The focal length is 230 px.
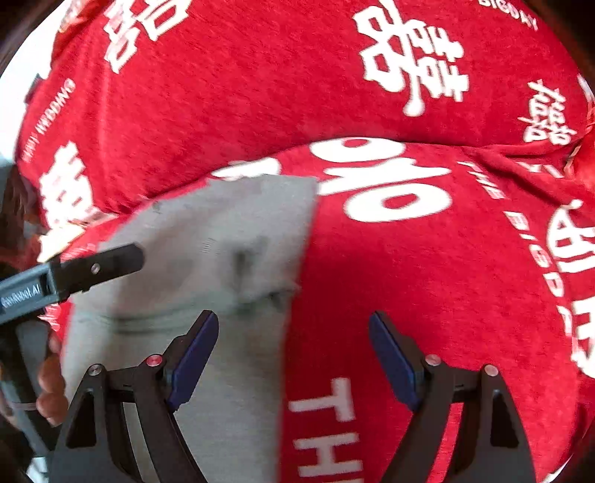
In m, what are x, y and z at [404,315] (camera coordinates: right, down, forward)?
(0.081, 0.046, 0.148)

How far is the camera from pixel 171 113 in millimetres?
270

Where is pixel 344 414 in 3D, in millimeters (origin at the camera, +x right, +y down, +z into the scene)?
(34, 105, 118)

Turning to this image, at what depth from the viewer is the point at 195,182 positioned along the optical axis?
0.383 meters

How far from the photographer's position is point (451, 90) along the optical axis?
20.8cm

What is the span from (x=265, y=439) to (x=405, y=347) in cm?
11.5

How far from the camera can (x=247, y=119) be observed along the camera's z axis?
0.926ft

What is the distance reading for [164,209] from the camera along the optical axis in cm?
34.7

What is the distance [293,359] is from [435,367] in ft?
0.342

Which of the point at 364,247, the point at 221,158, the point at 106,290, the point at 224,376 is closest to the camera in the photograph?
the point at 224,376

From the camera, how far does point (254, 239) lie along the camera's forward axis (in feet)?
0.690

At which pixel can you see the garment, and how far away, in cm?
(223, 238), 23.2 cm

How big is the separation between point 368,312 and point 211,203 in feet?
0.817

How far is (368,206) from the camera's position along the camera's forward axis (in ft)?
0.742

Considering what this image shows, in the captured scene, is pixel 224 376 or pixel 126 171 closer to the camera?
pixel 224 376

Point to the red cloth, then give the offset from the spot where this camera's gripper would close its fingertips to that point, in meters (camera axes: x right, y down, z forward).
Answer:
(428,279), offset (0.107, -0.015, 0.031)

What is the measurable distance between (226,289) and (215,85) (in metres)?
0.273

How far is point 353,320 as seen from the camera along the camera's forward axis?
0.158 metres

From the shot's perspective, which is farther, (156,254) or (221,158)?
(221,158)
